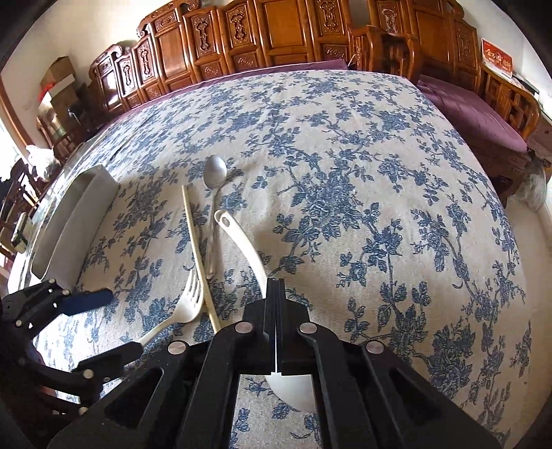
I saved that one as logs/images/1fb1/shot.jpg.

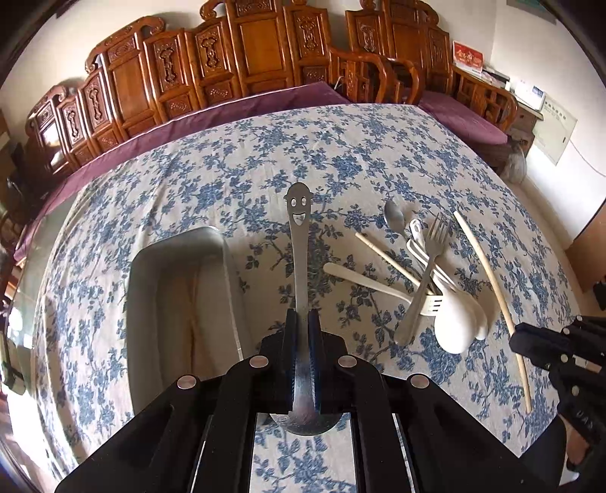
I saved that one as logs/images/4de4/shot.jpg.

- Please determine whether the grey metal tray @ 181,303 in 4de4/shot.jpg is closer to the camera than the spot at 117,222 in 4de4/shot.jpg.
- yes
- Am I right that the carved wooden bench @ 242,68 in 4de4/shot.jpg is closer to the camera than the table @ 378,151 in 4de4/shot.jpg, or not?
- no
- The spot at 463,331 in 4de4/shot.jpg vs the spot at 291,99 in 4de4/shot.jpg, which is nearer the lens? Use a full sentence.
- The spot at 463,331 in 4de4/shot.jpg and the spot at 291,99 in 4de4/shot.jpg differ in depth, and the closer of them is the spot at 463,331 in 4de4/shot.jpg.
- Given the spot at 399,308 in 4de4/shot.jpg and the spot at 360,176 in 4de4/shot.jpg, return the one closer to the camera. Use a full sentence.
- Weighing the spot at 399,308 in 4de4/shot.jpg against the spot at 360,176 in 4de4/shot.jpg for camera distance, the nearer is the spot at 399,308 in 4de4/shot.jpg.
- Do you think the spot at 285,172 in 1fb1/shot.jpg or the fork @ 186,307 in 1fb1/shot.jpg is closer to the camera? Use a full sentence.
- Measured from the camera, the closer of the spot at 285,172 in 1fb1/shot.jpg and the fork @ 186,307 in 1fb1/shot.jpg is the fork @ 186,307 in 1fb1/shot.jpg.
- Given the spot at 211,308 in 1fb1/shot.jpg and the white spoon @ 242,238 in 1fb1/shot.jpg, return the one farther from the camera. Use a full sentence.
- Depth comparison of the spot at 211,308 in 1fb1/shot.jpg and the white spoon @ 242,238 in 1fb1/shot.jpg: the farther is the white spoon @ 242,238 in 1fb1/shot.jpg.
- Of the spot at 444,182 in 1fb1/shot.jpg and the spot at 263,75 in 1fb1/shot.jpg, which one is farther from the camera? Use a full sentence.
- Comparing the spot at 444,182 in 1fb1/shot.jpg and the spot at 263,75 in 1fb1/shot.jpg, the more distant object is the spot at 263,75 in 1fb1/shot.jpg.
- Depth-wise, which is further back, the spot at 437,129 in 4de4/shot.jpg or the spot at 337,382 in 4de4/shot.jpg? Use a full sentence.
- Of the spot at 437,129 in 4de4/shot.jpg and the spot at 337,382 in 4de4/shot.jpg, the more distant from the viewpoint is the spot at 437,129 in 4de4/shot.jpg.
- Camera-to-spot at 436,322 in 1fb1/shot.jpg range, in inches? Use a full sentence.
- The camera is separated from the spot at 436,322 in 1fb1/shot.jpg by 4.3 inches.
